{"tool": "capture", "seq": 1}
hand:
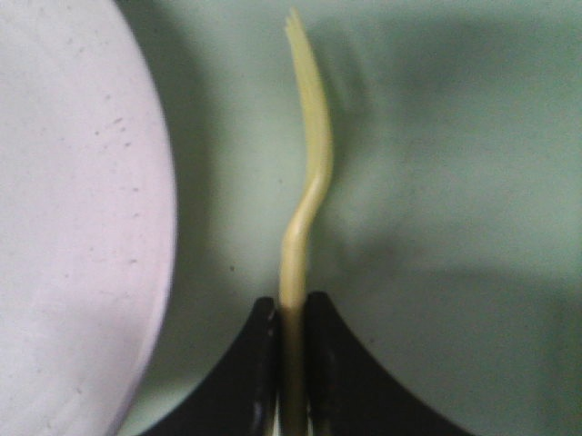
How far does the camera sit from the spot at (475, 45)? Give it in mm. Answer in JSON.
{"result_mm": 131}

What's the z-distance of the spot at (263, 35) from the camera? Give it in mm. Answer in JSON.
{"result_mm": 134}

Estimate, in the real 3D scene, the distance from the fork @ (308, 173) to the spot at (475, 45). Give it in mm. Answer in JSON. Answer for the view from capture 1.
{"result_mm": 61}

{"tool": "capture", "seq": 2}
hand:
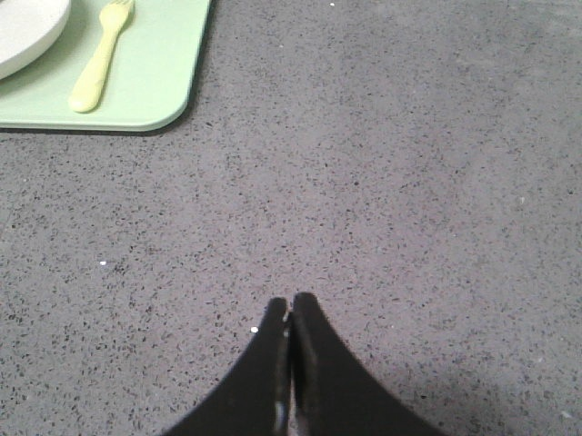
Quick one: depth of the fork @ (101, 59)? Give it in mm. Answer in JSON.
{"result_mm": 391}

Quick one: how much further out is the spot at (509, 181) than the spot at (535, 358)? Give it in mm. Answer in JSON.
{"result_mm": 71}

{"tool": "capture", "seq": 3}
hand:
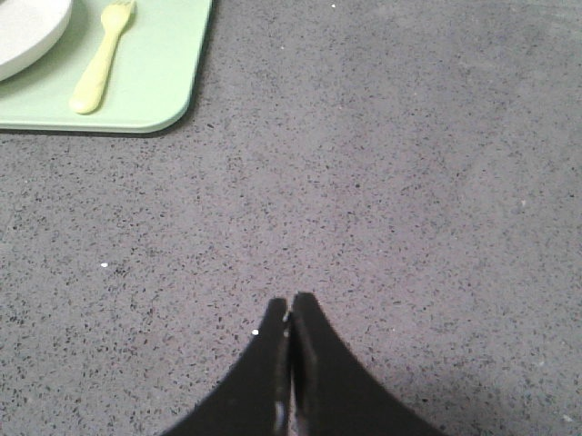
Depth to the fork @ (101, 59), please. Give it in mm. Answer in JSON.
{"result_mm": 391}

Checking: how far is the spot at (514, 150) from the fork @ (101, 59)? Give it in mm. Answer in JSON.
{"result_mm": 345}

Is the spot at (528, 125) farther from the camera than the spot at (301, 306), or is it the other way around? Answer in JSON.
{"result": "spot at (528, 125)"}

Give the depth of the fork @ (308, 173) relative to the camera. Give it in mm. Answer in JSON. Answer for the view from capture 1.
{"result_mm": 129}

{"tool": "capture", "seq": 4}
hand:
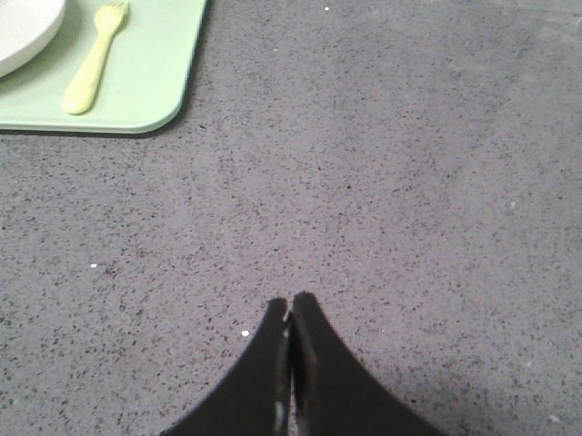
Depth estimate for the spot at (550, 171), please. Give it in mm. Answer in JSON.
{"result_mm": 329}

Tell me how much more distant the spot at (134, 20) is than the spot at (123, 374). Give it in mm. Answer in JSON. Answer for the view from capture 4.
{"result_mm": 185}

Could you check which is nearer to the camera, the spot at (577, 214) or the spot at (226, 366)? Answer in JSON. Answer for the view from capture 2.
{"result": "spot at (226, 366)"}

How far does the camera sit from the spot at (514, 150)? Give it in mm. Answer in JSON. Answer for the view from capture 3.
{"result_mm": 336}

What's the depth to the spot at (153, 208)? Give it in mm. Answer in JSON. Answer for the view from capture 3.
{"result_mm": 306}

